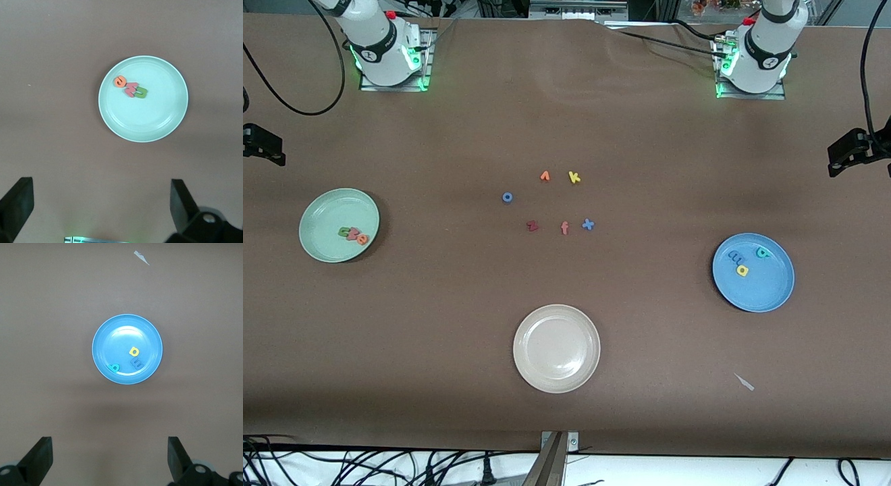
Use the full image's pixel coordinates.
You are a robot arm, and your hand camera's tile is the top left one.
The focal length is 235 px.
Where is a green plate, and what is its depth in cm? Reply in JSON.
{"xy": [164, 119], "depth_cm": 54.5}
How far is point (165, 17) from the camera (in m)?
0.50
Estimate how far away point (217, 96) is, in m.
0.54
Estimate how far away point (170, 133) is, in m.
0.56
